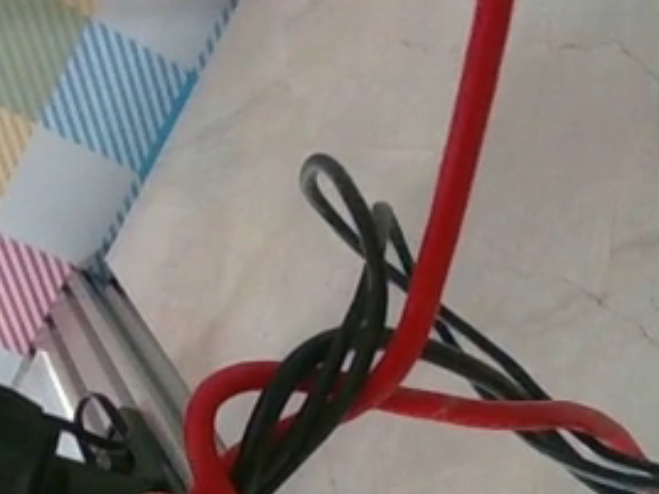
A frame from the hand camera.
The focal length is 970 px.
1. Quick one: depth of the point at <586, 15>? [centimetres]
38.6 cm from the camera.
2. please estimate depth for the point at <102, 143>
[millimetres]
Maybe 724 mm.
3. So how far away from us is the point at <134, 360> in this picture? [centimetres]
It's about 58.9 cm away.
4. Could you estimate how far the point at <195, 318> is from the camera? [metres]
About 0.547 m from the camera.
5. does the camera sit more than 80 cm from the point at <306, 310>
Nope
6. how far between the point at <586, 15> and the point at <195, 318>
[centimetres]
The distance is about 26.9 cm.
